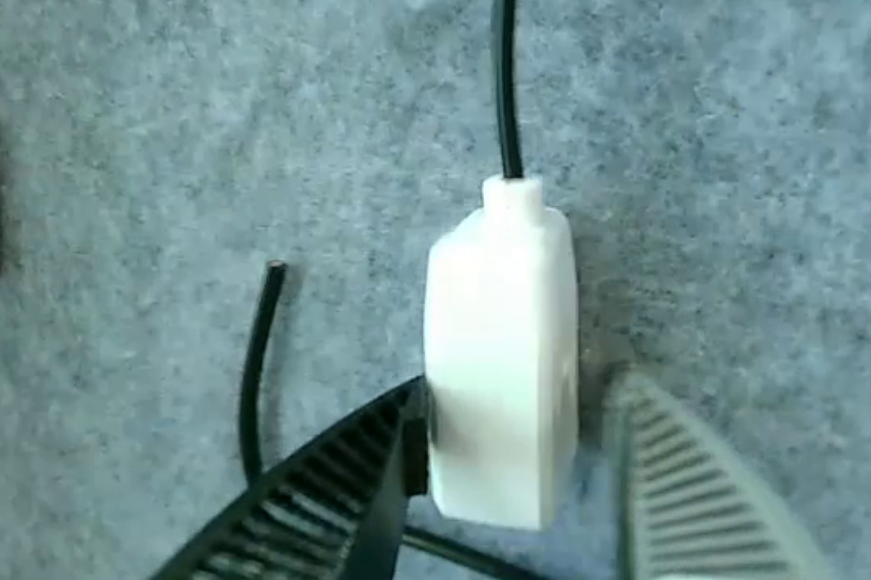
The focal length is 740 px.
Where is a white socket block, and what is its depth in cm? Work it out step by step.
Location: (504, 356)
Edges: (500, 177), (500, 526)
Apparent span = 526 - 177 = 349 px
Real span ≈ 5.7 cm
Depth = focal length * real span / apparent span = 740 * 5.7 / 349 = 12.1 cm
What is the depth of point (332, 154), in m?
0.167
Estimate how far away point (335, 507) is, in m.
0.093
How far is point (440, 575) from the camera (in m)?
0.178
